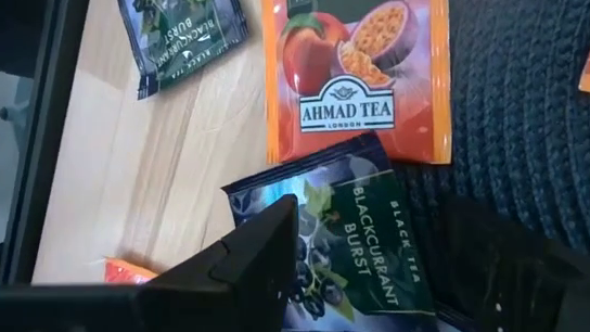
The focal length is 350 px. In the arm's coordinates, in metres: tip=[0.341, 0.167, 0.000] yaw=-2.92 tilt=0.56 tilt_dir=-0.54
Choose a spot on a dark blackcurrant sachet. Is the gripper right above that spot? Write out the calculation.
Dark blackcurrant sachet: pixel (351, 245)
Spot straight below the gripper: (370, 215)
Error right in the picture ≈ -0.006 m
Error up in the picture ≈ -0.009 m
Picture right, in the arm's axes = (cos(yaw), sin(yaw)) = (cos(-2.92), sin(-2.92)) = (-0.976, -0.220)
Picture up, in the arm's axes = (-sin(yaw), cos(yaw)) = (0.220, -0.976)
Move = error right × picture right + error up × picture up = -0.006 × (-0.976, -0.220) + (-0.009) × (0.220, -0.976) = (0.004, 0.010) m
New position = tip + move = (0.341, 0.167) + (0.004, 0.010) = (0.345, 0.177) m
Length of the move = √(0.004² + 0.010²) = 0.011 m
Lined up (within 0.02 m)? 0.011 < 0.02, so yes
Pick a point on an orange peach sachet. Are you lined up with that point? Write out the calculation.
Orange peach sachet: pixel (355, 58)
Spot straight below the gripper: (370, 215)
Error right in the picture ≈ -0.006 m
Error up in the picture ≈ 0.051 m
Picture right, in the arm's axes = (cos(yaw), sin(yaw)) = (cos(-2.92), sin(-2.92)) = (-0.976, -0.220)
Picture up, in the arm's axes = (-sin(yaw), cos(yaw)) = (0.220, -0.976)
Move = error right × picture right + error up × picture up = -0.006 × (-0.976, -0.220) + 0.051 × (0.220, -0.976) = (0.017, -0.048) m
New position = tip + move = (0.341, 0.167) + (0.017, -0.048) = (0.358, 0.119) m
Length of the move = √(0.017² + (-0.048)²) = 0.051 m
Lined up (within 0.02 m)? 0.051 ≥ 0.02, so no
